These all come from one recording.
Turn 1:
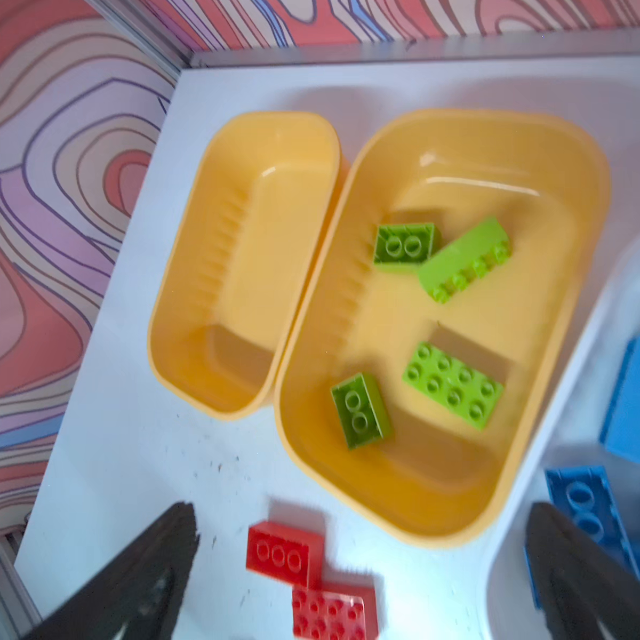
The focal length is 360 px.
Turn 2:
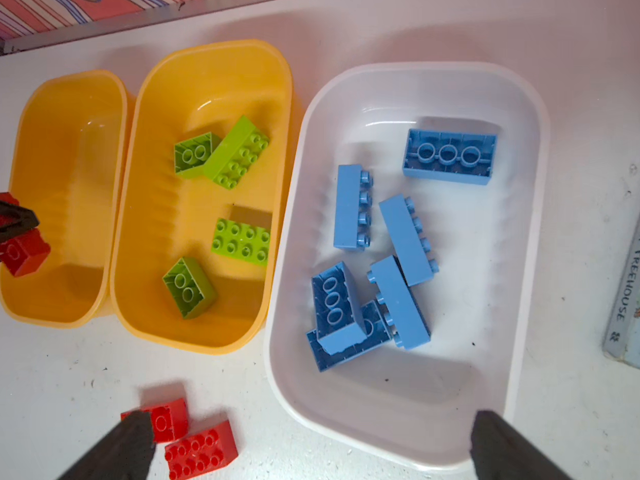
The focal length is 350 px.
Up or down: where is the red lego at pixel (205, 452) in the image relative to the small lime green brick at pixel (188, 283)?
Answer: down
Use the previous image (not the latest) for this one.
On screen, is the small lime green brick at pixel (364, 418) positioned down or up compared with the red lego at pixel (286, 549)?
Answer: up
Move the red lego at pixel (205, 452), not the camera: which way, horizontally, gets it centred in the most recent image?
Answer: right
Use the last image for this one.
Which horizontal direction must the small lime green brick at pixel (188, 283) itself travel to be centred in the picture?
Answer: right
